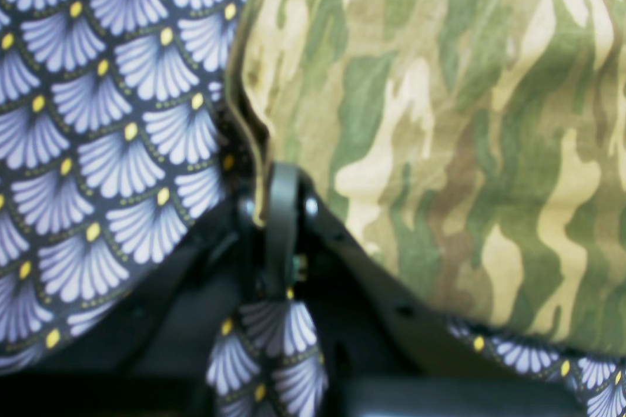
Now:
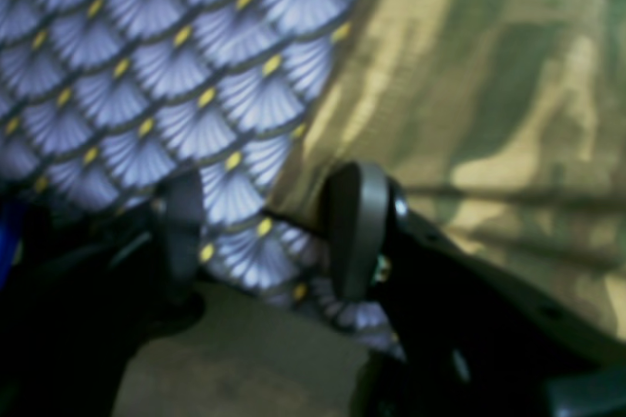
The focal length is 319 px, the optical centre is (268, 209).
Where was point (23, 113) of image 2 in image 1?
out of view
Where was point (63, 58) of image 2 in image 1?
out of view
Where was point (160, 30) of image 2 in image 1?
out of view
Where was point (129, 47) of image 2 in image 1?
out of view
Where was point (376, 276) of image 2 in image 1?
on the gripper
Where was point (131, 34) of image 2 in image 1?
out of view
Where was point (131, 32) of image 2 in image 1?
out of view
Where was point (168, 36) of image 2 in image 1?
out of view
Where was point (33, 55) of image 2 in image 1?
out of view
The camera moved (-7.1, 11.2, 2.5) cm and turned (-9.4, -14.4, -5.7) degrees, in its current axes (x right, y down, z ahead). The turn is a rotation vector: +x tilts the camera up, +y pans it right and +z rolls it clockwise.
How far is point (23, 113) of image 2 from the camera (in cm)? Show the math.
Same point in image 1: out of view, so can't triangulate
Depth ≈ 14.1 cm
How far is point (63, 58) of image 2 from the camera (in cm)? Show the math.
Same point in image 1: out of view, so can't triangulate
Depth ≈ 13.6 cm
